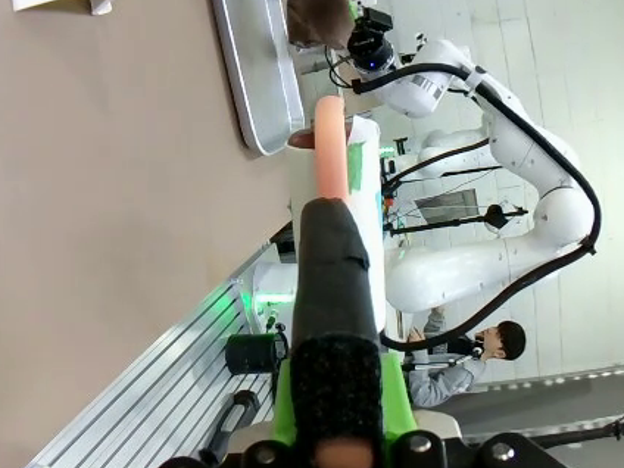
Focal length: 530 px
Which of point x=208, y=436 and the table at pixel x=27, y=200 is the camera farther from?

point x=208, y=436

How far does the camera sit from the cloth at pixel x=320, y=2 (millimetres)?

807 millimetres

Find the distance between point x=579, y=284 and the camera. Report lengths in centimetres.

393 centimetres

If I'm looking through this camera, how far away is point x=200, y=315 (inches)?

37 inches

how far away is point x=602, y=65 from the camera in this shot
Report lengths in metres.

3.35 metres

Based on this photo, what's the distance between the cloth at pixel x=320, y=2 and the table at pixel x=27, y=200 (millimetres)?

590 millimetres

